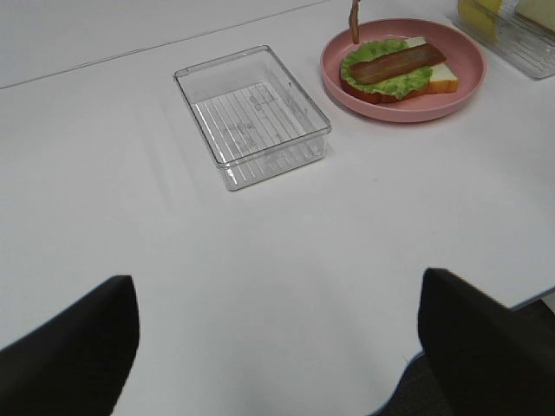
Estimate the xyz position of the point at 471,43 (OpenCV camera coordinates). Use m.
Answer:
(0.260, -0.193, 0.574)

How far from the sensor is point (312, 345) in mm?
359

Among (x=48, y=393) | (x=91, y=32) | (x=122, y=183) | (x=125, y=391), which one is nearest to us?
(x=48, y=393)

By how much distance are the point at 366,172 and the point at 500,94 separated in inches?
8.87

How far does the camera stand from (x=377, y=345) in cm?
35.6

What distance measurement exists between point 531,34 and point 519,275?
14.63 inches

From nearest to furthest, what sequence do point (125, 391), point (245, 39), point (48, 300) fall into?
point (125, 391) → point (48, 300) → point (245, 39)

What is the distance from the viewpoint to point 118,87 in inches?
24.38

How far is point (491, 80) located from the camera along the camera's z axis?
57.6cm

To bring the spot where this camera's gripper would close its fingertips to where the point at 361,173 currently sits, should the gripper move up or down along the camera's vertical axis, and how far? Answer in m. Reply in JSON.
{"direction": "up", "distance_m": 0.049}

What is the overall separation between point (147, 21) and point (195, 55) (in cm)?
15.0

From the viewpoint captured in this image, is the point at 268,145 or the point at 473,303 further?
the point at 268,145

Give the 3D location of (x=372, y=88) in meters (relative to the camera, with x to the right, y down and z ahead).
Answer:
(0.120, -0.125, 0.535)

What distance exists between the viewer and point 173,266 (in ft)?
1.37

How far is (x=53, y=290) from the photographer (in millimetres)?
409

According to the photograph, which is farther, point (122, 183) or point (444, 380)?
point (122, 183)

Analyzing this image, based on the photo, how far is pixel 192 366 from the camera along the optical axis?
35.5 cm

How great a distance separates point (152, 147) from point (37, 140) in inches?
6.07

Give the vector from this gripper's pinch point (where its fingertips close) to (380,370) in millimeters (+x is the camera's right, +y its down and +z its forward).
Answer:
(83, 113, 223)

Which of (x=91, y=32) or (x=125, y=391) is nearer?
(x=125, y=391)

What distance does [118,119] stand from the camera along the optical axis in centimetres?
57.4

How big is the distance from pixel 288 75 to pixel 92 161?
261 mm

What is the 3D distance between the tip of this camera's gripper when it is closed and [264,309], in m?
0.27

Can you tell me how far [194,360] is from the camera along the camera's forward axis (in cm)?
35.8

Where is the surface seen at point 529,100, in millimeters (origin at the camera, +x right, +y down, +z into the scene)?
(320, -112, 545)

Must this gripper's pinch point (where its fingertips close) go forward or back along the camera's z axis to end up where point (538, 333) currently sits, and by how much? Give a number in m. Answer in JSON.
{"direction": "back", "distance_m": 0.037}

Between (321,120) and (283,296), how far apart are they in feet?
0.66
